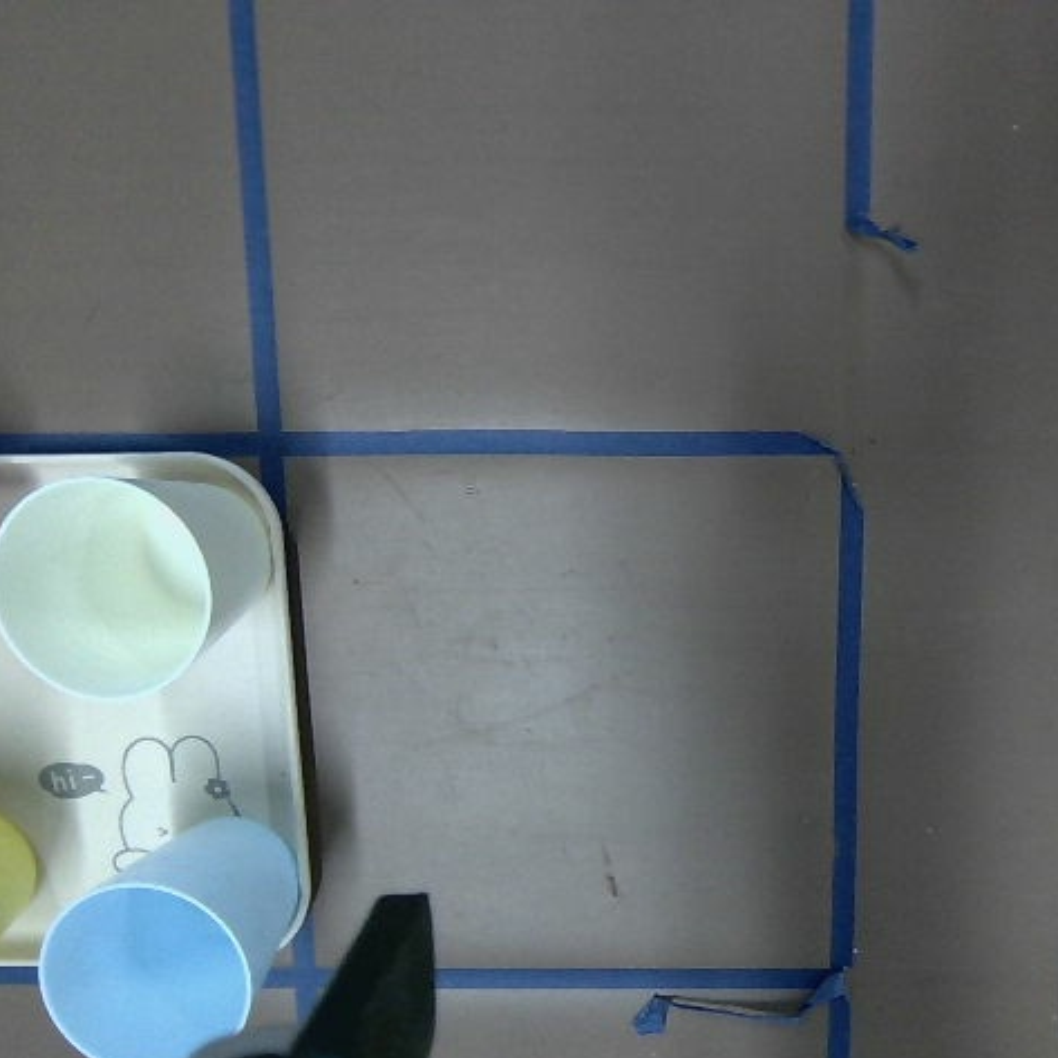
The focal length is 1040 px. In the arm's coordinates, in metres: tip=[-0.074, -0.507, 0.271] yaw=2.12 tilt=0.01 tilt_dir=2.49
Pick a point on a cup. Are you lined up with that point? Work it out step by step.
Cup: pixel (153, 962)
Where the gripper would land: (708, 603)
Error right in the image ≈ -0.231 m
Error up in the image ≈ -0.141 m
Image right, in the arm's axes = (cos(yaw), sin(yaw)) = (cos(2.12), sin(2.12)) = (-0.522, 0.853)
Image up, in the arm's axes = (-sin(yaw), cos(yaw)) = (-0.853, -0.522)
Move = error right × image right + error up × image up = -0.231 × (-0.522, 0.853) + (-0.141) × (-0.853, -0.522) = (0.241, -0.123) m
New position = tip + move = (-0.074, -0.507) + (0.241, -0.123) = (0.167, -0.630) m
Length of the move = √(0.241² + (-0.123)²) = 0.271 m
Lined up (within 0.02 m)? 0.271 ≥ 0.02, so no
